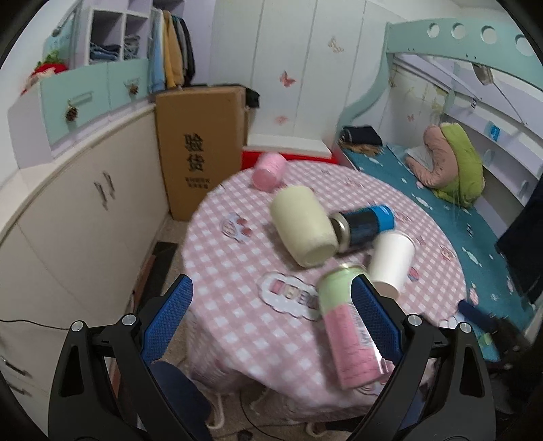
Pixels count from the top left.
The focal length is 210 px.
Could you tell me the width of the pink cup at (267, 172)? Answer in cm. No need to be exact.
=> Around 6 cm across.
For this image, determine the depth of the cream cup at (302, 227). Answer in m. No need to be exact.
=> It's 0.26 m away.
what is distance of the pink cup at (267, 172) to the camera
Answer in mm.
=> The depth is 391 mm.
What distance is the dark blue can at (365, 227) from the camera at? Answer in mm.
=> Close to 279 mm.
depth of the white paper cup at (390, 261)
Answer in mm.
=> Looks like 231 mm.
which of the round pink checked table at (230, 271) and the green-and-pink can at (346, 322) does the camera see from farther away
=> It would be the round pink checked table.
